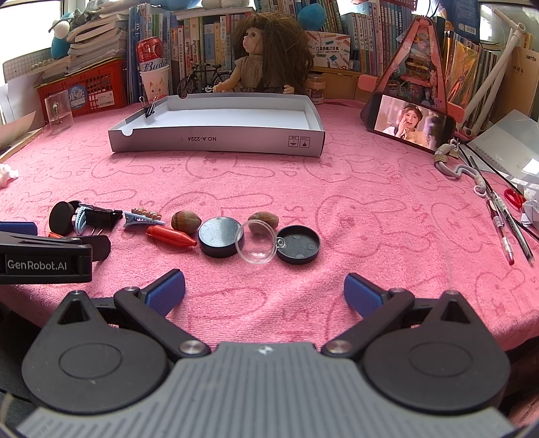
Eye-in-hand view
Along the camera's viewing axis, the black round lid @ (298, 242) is 18.3cm out.
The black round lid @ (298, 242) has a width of 3.2cm.
